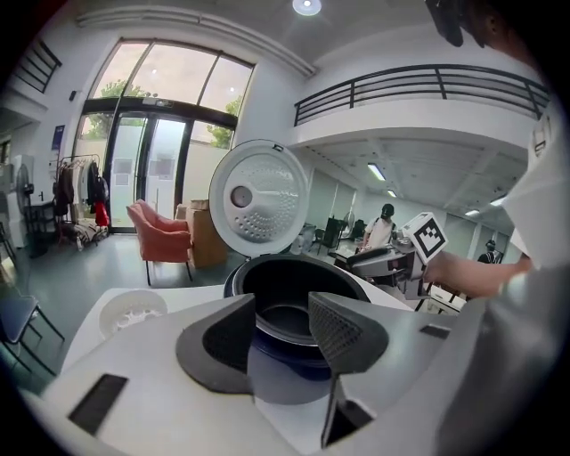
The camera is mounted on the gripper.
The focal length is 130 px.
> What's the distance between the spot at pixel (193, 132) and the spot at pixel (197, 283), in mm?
~2775 mm
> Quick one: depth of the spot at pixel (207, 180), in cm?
Roughly 254 cm.
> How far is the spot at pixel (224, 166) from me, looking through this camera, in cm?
It's roughly 22 cm from the lens.
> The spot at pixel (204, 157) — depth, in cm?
About 236 cm.
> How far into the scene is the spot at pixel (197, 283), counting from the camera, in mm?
It's 1372 mm away.
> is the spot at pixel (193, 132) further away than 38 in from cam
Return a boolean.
True
